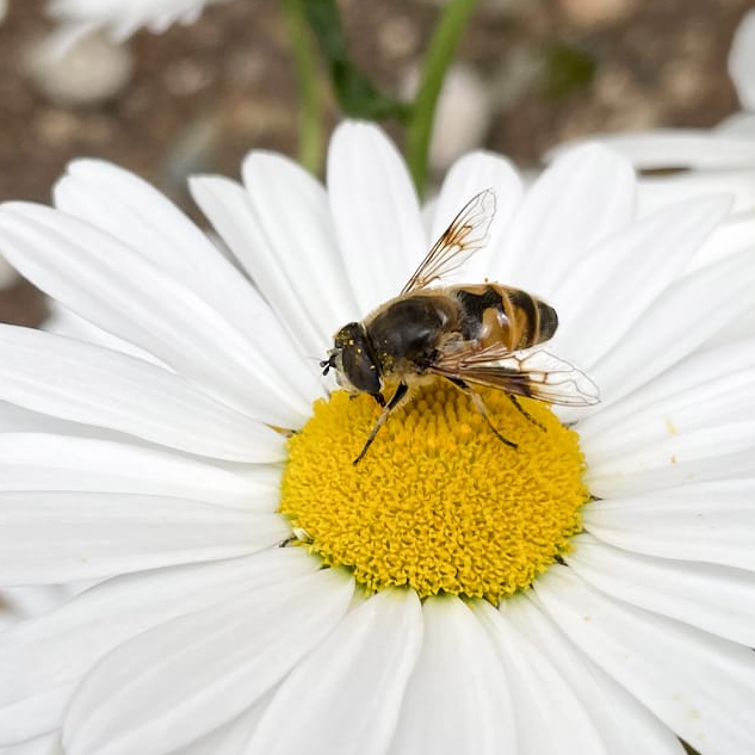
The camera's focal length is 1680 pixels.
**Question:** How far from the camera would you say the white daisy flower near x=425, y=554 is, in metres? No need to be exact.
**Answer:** 0.10 metres from the camera.

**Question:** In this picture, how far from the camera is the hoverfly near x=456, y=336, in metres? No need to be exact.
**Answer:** It's 0.10 metres away.

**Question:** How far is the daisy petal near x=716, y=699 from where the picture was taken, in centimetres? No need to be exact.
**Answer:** It's 9 centimetres away.

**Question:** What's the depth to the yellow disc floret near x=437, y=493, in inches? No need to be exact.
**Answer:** About 4 inches.

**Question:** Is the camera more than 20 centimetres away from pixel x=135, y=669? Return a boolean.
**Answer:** false

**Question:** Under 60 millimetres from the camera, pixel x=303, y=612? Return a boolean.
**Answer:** false

